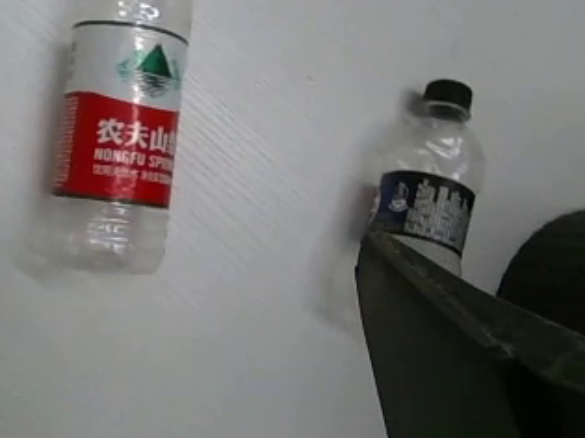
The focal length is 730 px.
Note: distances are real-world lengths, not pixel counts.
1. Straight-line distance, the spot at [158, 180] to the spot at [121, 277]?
~8.0 centimeters
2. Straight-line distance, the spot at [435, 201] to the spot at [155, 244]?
~16.6 centimeters
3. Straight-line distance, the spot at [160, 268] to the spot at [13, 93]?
~13.1 centimeters
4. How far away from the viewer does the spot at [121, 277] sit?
~41.5 centimeters
